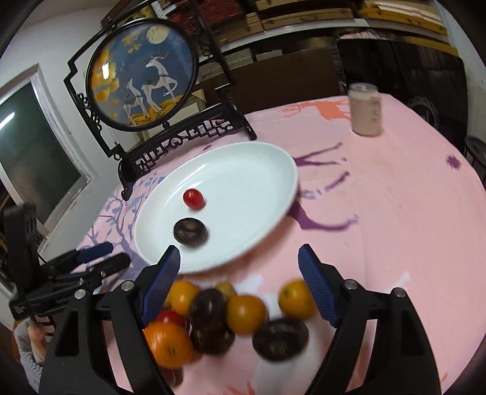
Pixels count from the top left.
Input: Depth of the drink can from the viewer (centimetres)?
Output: 23.7
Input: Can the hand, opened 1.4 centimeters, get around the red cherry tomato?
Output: No
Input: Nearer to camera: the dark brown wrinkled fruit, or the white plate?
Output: dark brown wrinkled fruit
